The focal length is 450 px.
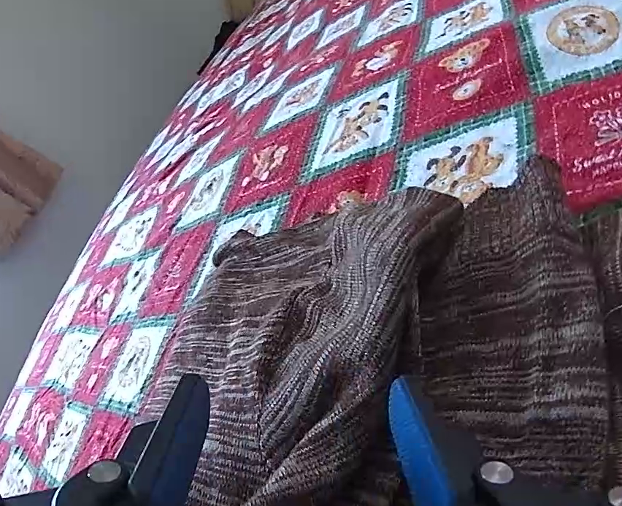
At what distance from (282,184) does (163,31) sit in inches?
75.51

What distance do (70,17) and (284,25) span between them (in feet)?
4.731

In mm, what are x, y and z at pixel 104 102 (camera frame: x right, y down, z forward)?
(-864, -640, 1677)

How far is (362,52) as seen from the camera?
41.5cm

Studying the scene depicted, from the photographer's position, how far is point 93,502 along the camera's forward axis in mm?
62

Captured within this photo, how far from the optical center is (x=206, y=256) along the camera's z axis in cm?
37.1

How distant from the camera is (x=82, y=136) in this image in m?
1.587

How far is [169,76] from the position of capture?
1927 mm

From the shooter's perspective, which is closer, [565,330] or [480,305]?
[565,330]

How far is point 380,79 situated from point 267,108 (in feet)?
0.580

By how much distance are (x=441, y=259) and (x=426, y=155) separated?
0.109 metres

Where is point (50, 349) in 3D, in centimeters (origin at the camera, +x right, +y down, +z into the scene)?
(-39.2, 14.3, 58.4)

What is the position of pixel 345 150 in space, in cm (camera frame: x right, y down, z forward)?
(2.5, -7.4, 32.1)

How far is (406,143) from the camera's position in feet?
0.908

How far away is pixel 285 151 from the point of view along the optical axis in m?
0.380

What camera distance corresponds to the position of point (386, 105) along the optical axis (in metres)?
0.319

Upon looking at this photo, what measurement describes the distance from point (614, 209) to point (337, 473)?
14.4 cm

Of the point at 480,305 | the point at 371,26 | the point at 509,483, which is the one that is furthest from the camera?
the point at 371,26

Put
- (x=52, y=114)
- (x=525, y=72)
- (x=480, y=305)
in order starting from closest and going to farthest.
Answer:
(x=480, y=305) < (x=525, y=72) < (x=52, y=114)

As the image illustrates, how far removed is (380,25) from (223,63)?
1.996 feet

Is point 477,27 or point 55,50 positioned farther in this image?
point 55,50

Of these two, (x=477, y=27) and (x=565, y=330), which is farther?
(x=477, y=27)

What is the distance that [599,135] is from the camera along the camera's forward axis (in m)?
0.174
